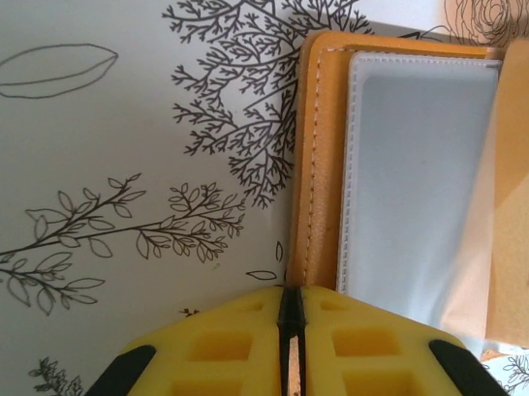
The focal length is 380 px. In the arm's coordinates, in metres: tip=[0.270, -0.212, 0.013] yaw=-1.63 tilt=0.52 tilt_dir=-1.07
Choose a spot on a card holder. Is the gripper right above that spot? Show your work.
Card holder: pixel (315, 164)
Where the gripper would land: (289, 300)
Error right in the image ≈ 0.005 m
Error up in the image ≈ 0.034 m
Image right, in the arm's axes = (cos(yaw), sin(yaw)) = (cos(-1.63), sin(-1.63)) = (-0.059, -0.998)
Image up, in the arm's axes = (-sin(yaw), cos(yaw)) = (0.998, -0.059)
Move = error right * image right + error up * image up = 0.005 * (-0.059, -0.998) + 0.034 * (0.998, -0.059) = (0.034, -0.007) m
Target = tip + move = (0.270, -0.212) + (0.034, -0.007) = (0.304, -0.219) m
Distance to move = sqrt(0.034^2 + (-0.007)^2) = 0.035 m
Lined up (within 0.02 m)? 0.035 >= 0.02, so no
